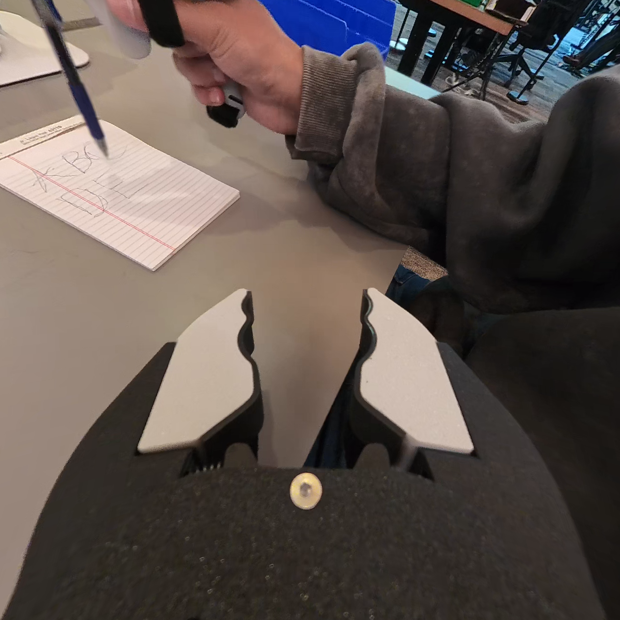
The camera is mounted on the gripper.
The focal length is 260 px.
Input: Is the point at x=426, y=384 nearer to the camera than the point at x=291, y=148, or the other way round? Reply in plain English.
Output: The point at x=426, y=384 is closer.
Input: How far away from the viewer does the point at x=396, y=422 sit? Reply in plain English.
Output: Estimated at 6.5 centimetres.
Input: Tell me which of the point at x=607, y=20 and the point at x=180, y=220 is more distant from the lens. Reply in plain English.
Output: The point at x=607, y=20 is farther.
